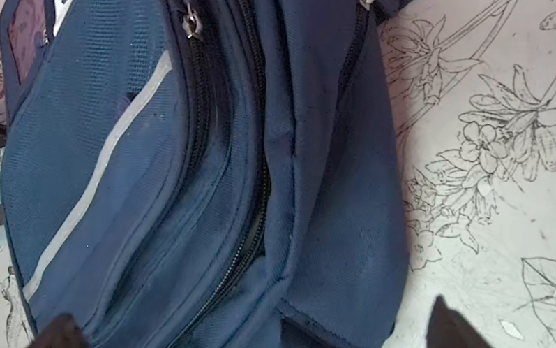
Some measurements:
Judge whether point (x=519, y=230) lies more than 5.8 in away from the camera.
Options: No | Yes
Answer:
Yes
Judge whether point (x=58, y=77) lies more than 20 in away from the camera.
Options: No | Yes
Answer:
No
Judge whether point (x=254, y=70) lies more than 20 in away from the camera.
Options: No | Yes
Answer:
No
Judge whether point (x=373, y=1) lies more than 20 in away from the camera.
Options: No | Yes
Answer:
No
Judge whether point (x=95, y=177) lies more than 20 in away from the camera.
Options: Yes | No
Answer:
No
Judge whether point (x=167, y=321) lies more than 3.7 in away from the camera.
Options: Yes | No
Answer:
Yes
